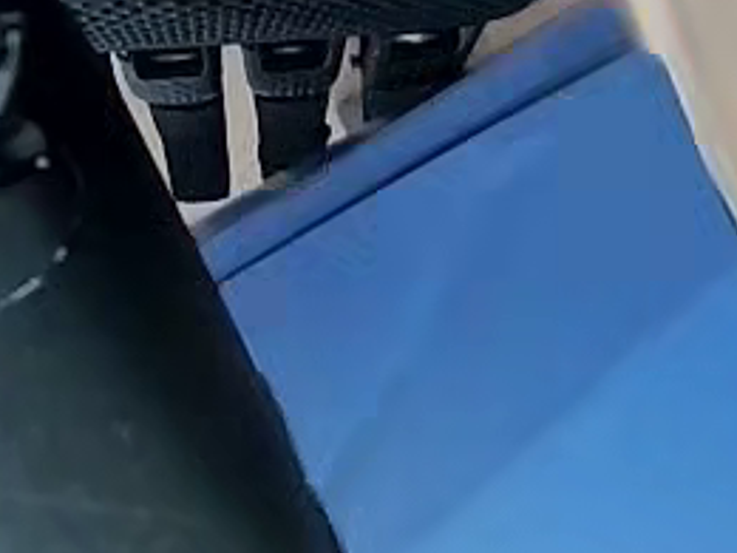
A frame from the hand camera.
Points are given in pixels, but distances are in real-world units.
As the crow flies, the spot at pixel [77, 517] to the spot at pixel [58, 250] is 2 cm.
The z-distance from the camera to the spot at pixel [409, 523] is 12 cm.
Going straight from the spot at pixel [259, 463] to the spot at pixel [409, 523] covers 5 cm.
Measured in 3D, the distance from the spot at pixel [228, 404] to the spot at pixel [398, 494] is 6 cm.
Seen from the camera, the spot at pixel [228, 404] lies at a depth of 7 cm.
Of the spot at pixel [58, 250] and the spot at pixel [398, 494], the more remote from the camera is the spot at pixel [398, 494].
